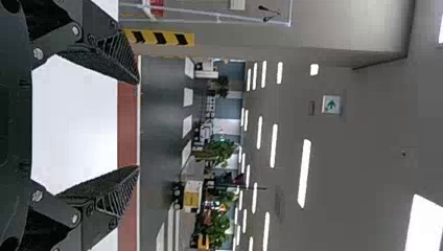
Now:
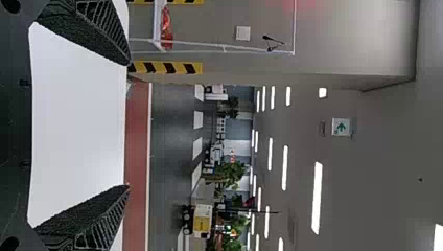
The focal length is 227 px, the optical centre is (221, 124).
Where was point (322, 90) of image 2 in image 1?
[314, 67]
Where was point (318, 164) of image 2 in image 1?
[306, 141]
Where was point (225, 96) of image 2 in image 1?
[215, 74]
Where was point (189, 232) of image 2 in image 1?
[180, 207]
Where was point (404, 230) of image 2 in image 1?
[385, 201]
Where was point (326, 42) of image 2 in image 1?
[323, 14]
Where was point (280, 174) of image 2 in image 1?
[269, 152]
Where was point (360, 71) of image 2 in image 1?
[355, 46]
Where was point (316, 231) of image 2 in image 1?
[302, 206]
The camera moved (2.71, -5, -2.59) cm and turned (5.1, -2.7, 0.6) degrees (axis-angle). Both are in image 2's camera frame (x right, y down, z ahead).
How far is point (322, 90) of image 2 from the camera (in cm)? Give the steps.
In image 1: (314, 67)
Lens distortion: small
With the camera's turn undone = (314, 67) rotated by (-5.1, 2.7, -0.6) degrees = (324, 86)
Parallax in y = 86 - 90 = -4 px, too small to triangulate
Depth ~ 396.6 cm
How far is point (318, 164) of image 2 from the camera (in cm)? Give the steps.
In image 1: (306, 141)
Lens distortion: small
With the camera's turn undone = (306, 141) rotated by (-5.1, 2.7, -0.6) degrees = (320, 161)
Parallax in y = 161 - 164 = -3 px, too small to triangulate
Depth ~ 404.1 cm
